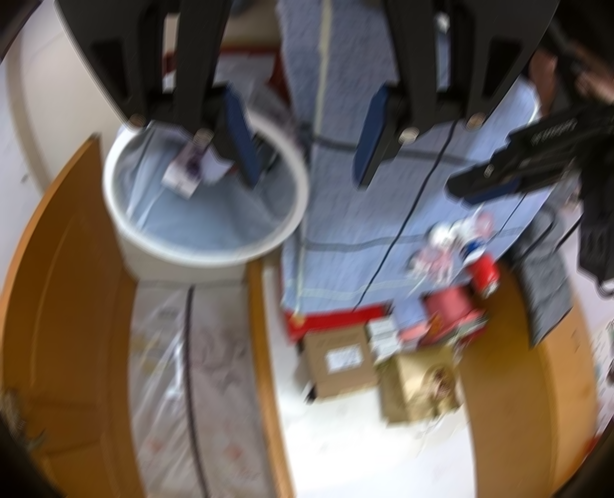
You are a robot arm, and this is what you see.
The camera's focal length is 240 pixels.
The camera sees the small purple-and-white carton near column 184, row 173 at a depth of 27 cm.
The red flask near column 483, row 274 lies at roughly 50 cm from the camera.
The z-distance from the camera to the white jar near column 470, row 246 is 34 cm.
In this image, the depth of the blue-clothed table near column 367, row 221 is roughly 31 cm.
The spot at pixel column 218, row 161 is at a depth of 27 cm.
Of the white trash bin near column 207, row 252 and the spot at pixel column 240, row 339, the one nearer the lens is the white trash bin near column 207, row 252.
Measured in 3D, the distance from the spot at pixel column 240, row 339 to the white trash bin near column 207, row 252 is 103 cm.
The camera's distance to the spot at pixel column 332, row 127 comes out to 20 cm.
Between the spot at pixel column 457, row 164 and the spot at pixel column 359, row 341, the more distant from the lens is the spot at pixel column 359, row 341.
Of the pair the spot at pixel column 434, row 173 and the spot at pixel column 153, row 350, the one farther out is the spot at pixel column 153, row 350.
